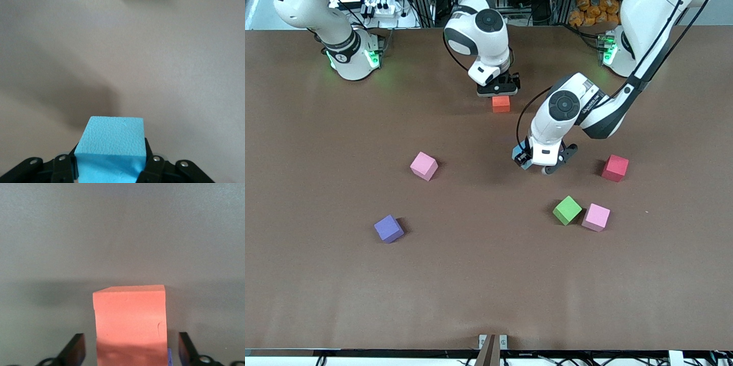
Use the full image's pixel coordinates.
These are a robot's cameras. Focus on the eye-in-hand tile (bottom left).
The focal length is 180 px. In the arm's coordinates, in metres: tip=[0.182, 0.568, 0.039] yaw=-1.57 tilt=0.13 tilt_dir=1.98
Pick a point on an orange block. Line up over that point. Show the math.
Orange block: pixel (130, 326)
Going straight down, the gripper lands at: (132, 336)
Error right in the picture ≈ 0.002 m
Error up in the picture ≈ 0.020 m
Picture right, in the arm's axes = (cos(yaw), sin(yaw)) = (cos(-1.57), sin(-1.57)) = (0.001, -1.000)
Picture up, in the arm's axes = (-sin(yaw), cos(yaw)) = (1.000, 0.001)
Move = error right * picture right + error up * picture up = 0.002 * (0.001, -1.000) + 0.020 * (1.000, 0.001) = (0.020, -0.002) m
Target = tip + move = (0.182, 0.568) + (0.020, -0.002) = (0.202, 0.566) m
Distance to move = sqrt(0.020^2 + (-0.002)^2) = 0.02010 m
Lined up before moving (within 0.02 m)? 0.02010 >= 0.02, so no
